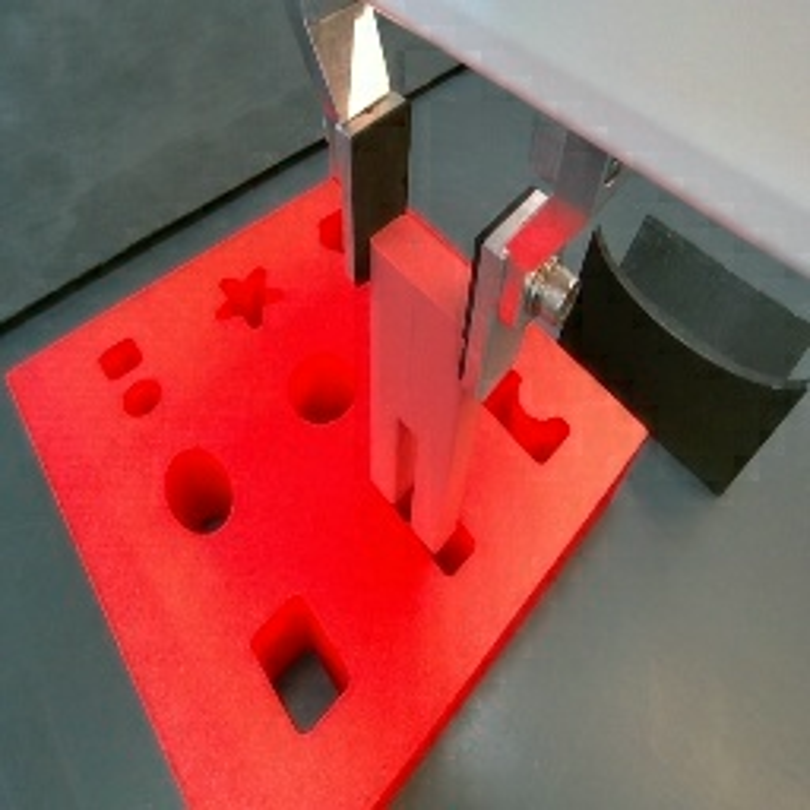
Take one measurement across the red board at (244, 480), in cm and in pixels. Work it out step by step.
Physical size ≈ 23.8 cm
Endpoints: (59, 346), (489, 659)
Apparent size = √((489 − 59)² + (659 − 346)²) = 532 px
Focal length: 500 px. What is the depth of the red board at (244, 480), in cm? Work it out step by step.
Depth = focal length × physical size ÷ apparent size = 500 × 23.8 ÷ 532 = 22.4 cm
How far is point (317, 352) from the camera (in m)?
0.259
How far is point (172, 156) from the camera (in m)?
0.370
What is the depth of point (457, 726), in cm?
22.3
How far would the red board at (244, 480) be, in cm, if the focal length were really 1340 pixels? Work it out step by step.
Depth = focal length × physical size ÷ apparent size = 1340 × 23.8 ÷ 532 = 59.9 cm
